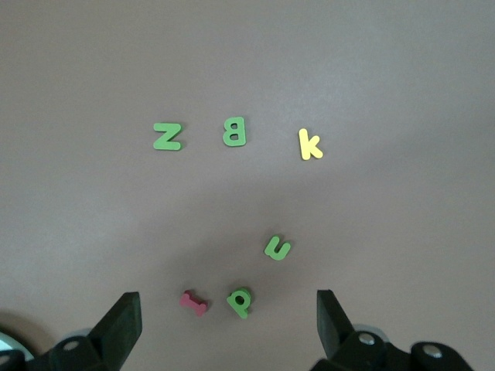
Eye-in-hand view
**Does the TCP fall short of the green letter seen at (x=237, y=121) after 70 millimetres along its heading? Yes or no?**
Yes

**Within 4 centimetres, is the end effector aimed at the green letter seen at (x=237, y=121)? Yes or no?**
No

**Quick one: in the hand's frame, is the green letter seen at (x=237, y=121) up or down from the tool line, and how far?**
111 millimetres up

